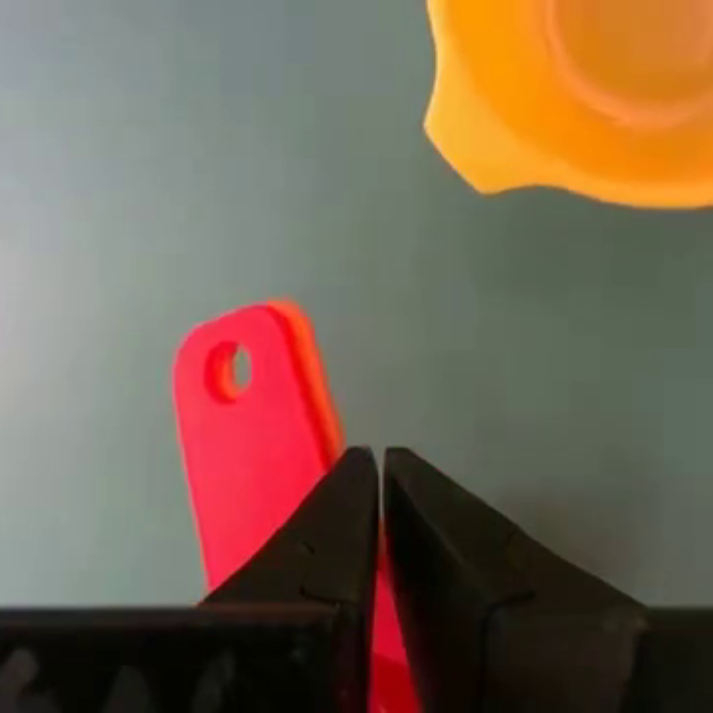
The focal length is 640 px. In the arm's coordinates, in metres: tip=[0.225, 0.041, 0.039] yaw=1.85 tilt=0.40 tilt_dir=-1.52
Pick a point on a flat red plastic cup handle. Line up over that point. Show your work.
Flat red plastic cup handle: pixel (256, 426)
Going straight down, the gripper lands at: (440, 395)
Gap right in the picture: about -0.021 m
Gap up in the picture: about 0.007 m (measured in the arm's xy plane; from this camera angle, the point appears below the landing spot)
Picture right, in the arm's axes = (cos(yaw), sin(yaw)) = (cos(1.85), sin(1.85)) = (-0.276, 0.961)
Picture up, in the arm's axes = (-sin(yaw), cos(yaw)) = (-0.961, -0.276)
Move = gap right * picture right + gap up * picture up = -0.021 * (-0.276, 0.961) + 0.007 * (-0.961, -0.276) = (-0.001, -0.022) m
Goal = tip + move = (0.225, 0.041) + (-0.001, -0.022) = (0.224, 0.019) m
Distance to move = sqrt((-0.001)^2 + (-0.022)^2) = 0.022 m
Lined up before the move (within 0.02 m)? 0.022 >= 0.02, so no
